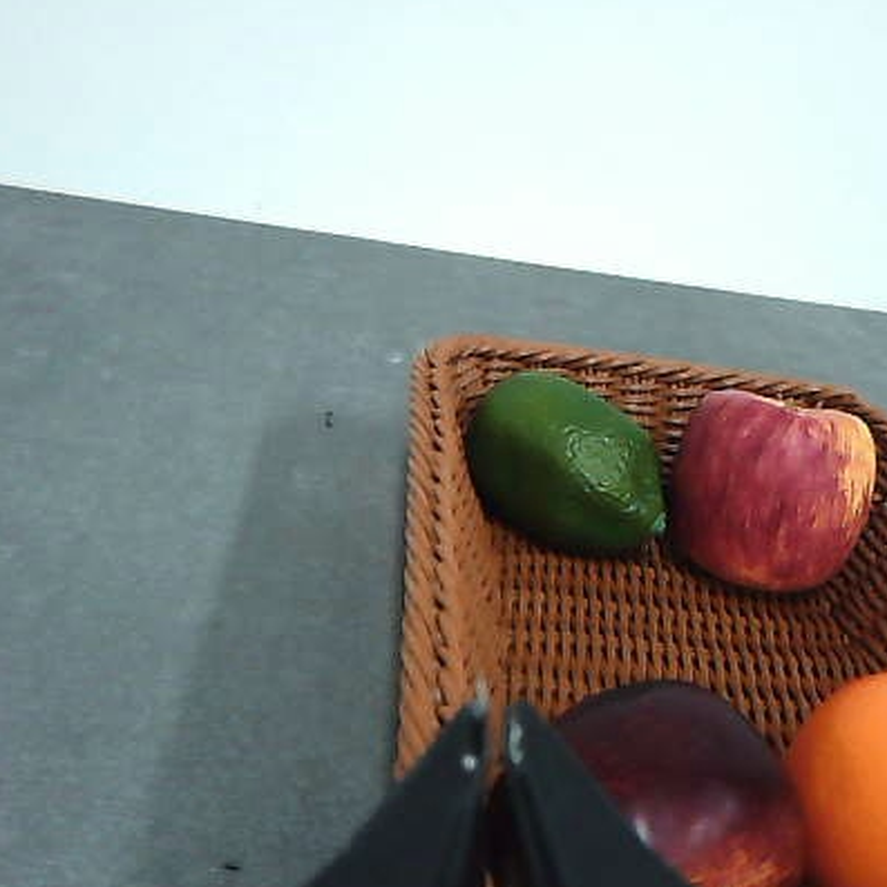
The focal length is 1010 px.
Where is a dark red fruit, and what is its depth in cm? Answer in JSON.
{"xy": [691, 787], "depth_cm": 20.8}
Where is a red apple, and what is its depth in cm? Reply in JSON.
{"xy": [776, 488], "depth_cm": 34.3}
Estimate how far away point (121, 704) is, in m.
0.293
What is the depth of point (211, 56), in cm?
64.1
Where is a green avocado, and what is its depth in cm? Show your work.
Location: (566, 463)
Endpoints: (476, 409), (662, 533)
Size in the image = sqrt((662 - 476)^2 + (533 - 409)^2) = 224 px
True size ≈ 8.3 cm
Distance from the camera = focal length * true size / size in the image = 1010 * 8.3 / 224 = 37.4 cm
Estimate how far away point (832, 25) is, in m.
0.659
